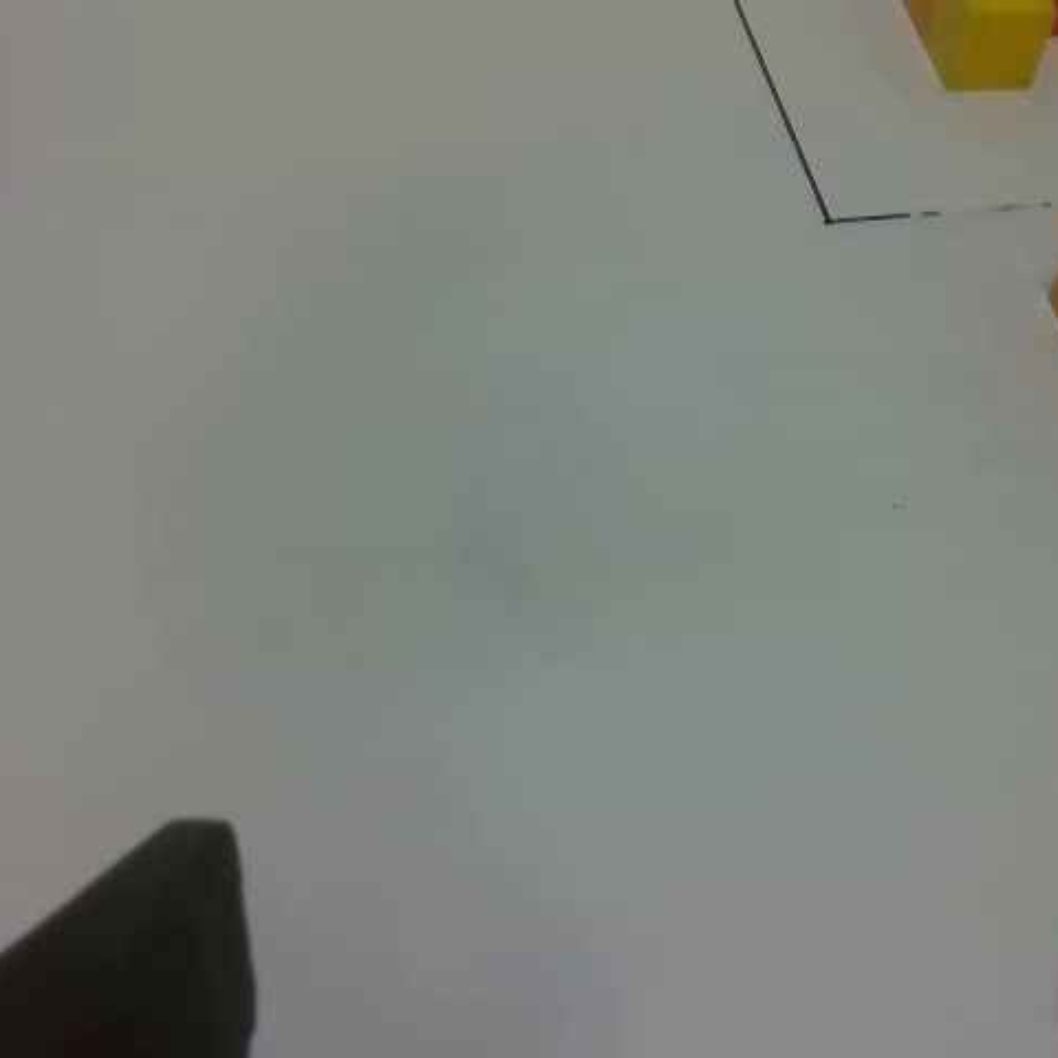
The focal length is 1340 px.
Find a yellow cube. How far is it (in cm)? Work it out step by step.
Location: (984, 42)
Opposite edges: (926, 45), (1043, 45)
Size in pixels = 1043 - 926 = 117 px
Real size ~ 5.0 cm
Depth = focal length * real size / size in pixels = 1340 * 5.0 / 117 = 57.3 cm
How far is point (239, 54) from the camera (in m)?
0.575
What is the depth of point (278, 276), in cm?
49.9
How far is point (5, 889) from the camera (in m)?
0.358
